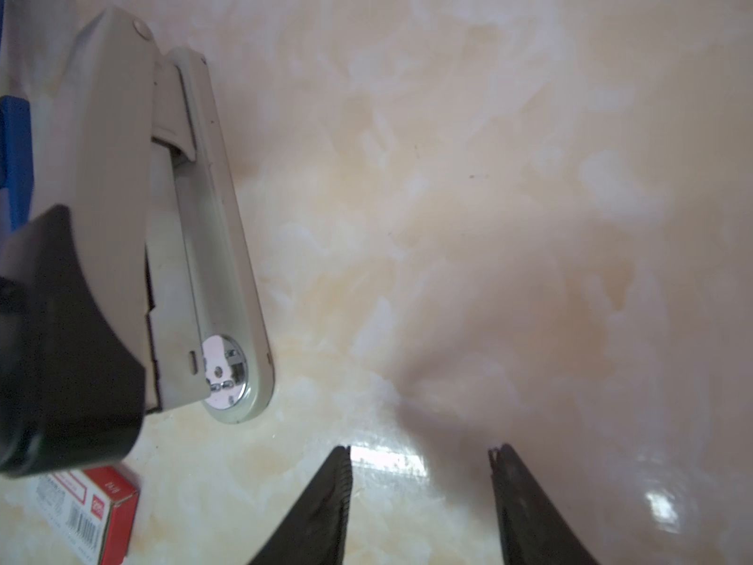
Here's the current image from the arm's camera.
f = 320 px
- Would you say the end effector should go up or down, in its camera view, to point directly at the red label near [98, 504]?
- down
- Can you confirm the red label near [98, 504] lies to the right of the end effector?
- nope
- i need the depth for the red label near [98, 504]
- 15.5 centimeters
